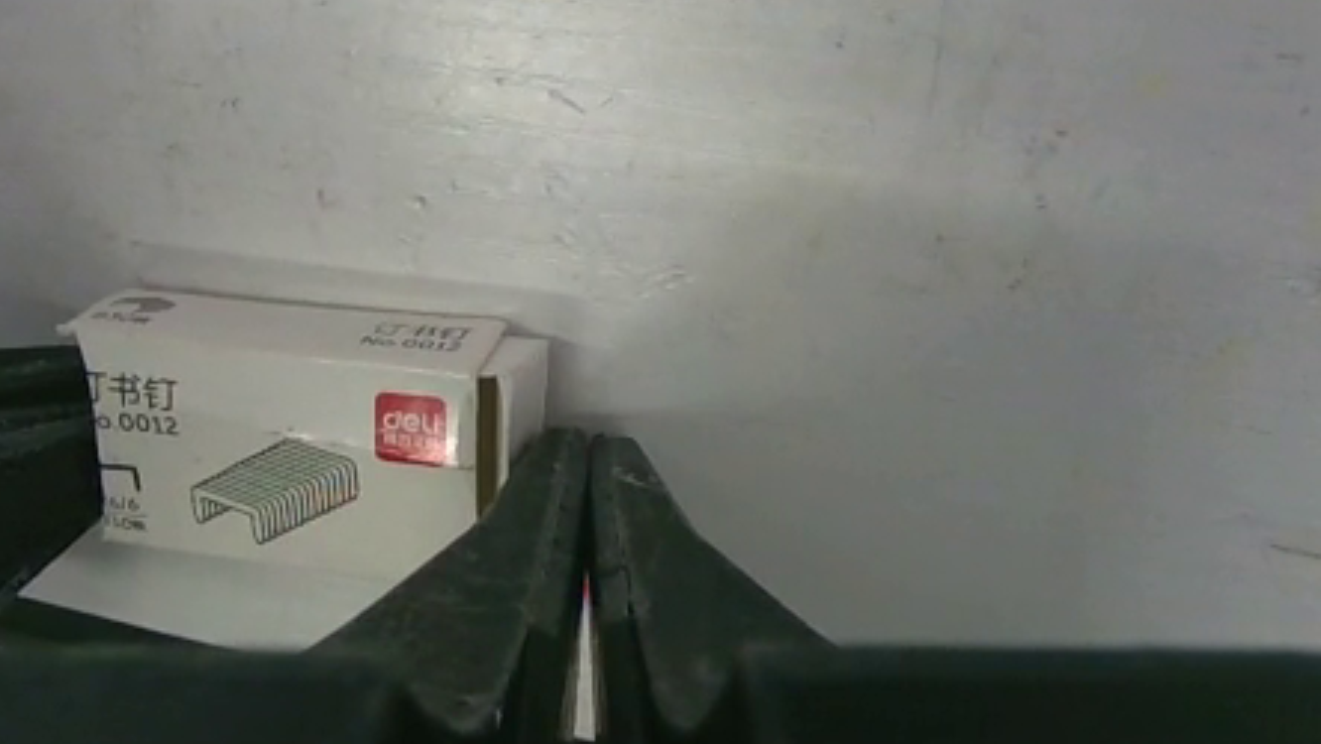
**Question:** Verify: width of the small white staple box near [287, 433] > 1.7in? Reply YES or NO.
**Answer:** NO

